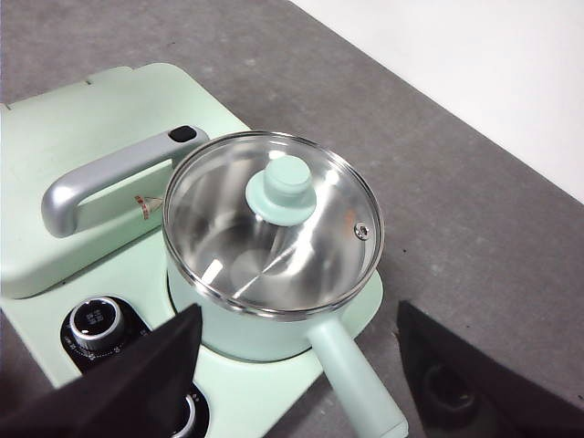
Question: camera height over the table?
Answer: 37.2 cm

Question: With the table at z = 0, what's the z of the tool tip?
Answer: 25.9 cm

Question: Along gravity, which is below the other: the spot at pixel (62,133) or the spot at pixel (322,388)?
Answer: The spot at pixel (322,388)

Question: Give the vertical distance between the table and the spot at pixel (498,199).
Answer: 0.0 cm

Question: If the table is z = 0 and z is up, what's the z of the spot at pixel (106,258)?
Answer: 5.7 cm

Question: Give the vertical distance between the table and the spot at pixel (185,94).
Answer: 8.8 cm

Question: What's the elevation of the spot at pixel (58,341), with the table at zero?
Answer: 5.7 cm

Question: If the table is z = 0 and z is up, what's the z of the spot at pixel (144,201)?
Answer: 8.9 cm

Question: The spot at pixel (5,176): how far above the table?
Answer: 9.0 cm

